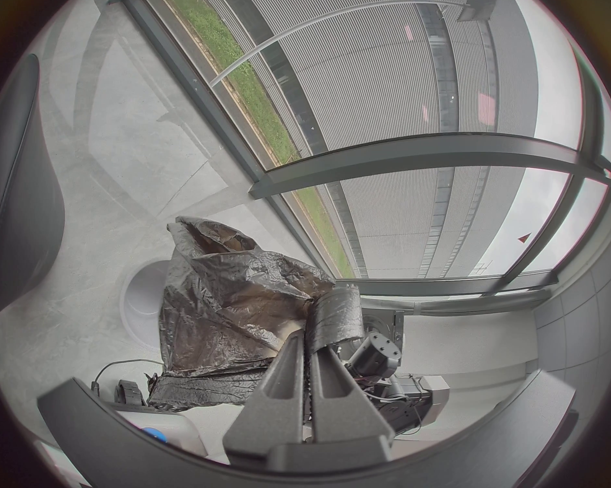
camera to the spot at (350, 187) distance pls
[inches] Leave out the unit. 35.0
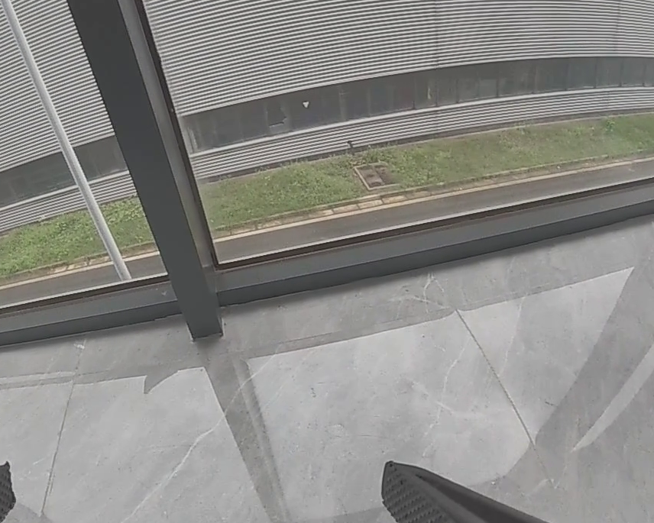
camera to the spot at (503, 321) distance pls
[inches] Leave out the unit. 31.5
